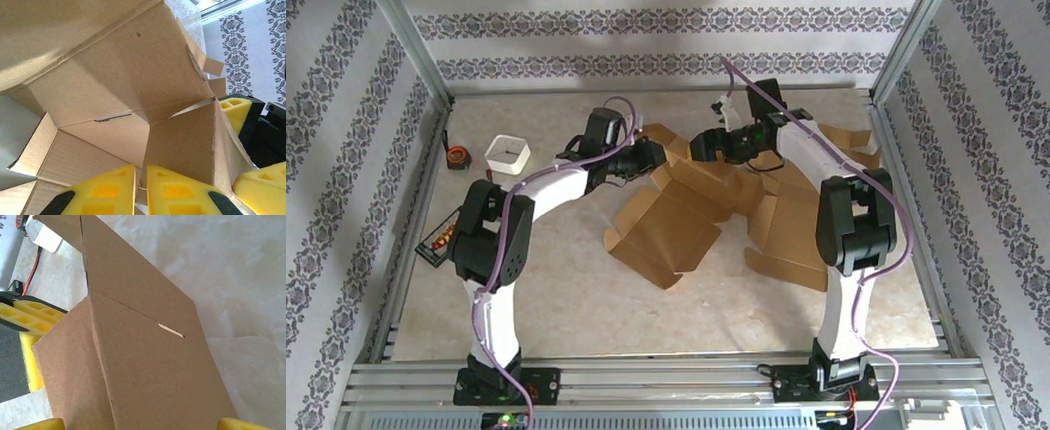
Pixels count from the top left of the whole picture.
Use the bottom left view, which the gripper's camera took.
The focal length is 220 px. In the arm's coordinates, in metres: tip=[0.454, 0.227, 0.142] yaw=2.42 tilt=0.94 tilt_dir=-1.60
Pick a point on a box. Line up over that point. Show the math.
Box: at (145, 376)
Spot straight below the gripper: (141, 429)
Offset right in the image: about 0.001 m
Offset up in the image: about 0.021 m
Image right, in the arm's axes = (cos(yaw), sin(yaw)) = (cos(2.42), sin(2.42)) = (-0.751, 0.661)
Image up, in the arm's axes = (-sin(yaw), cos(yaw)) = (-0.661, -0.751)
Move = offset right * image right + offset up * image up = 0.001 * (-0.751, 0.661) + 0.021 * (-0.661, -0.751) = (-0.015, -0.015) m
Goal = tip + move = (0.454, 0.227) + (-0.015, -0.015) = (0.439, 0.212) m
Distance to move = sqrt((-0.015)^2 + (-0.015)^2) = 0.021 m
Already lined up (within 0.02 m)? 0.021 >= 0.02, so no
